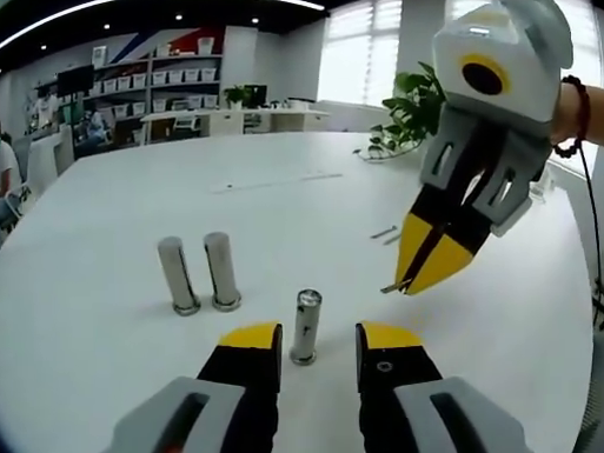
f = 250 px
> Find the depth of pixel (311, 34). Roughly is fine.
381cm.
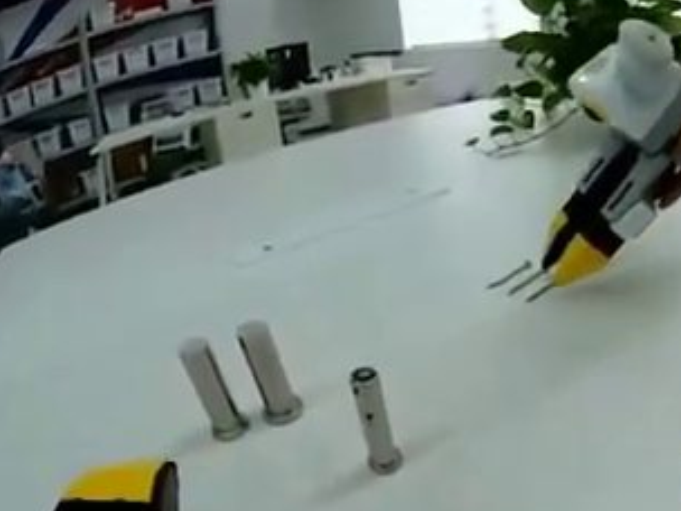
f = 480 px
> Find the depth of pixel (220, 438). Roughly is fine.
28cm.
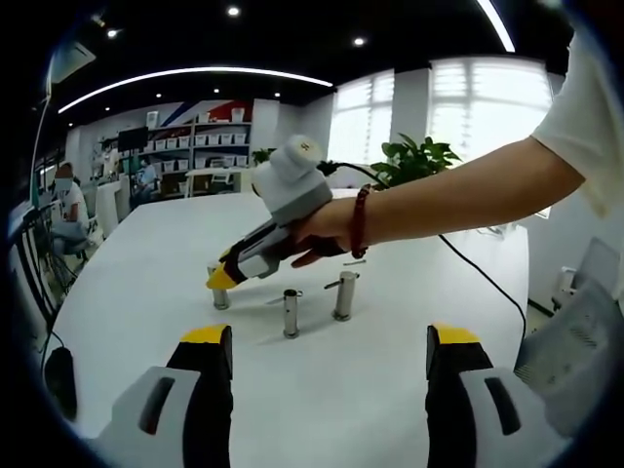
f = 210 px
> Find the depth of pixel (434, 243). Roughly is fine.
56cm.
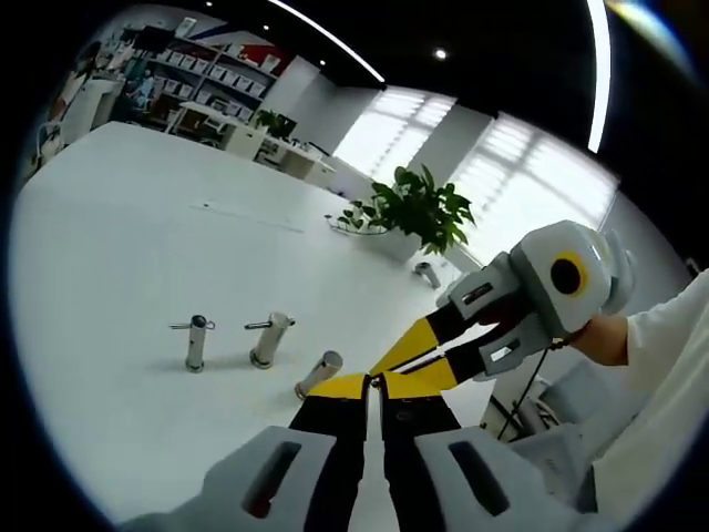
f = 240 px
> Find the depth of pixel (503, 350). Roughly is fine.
14cm.
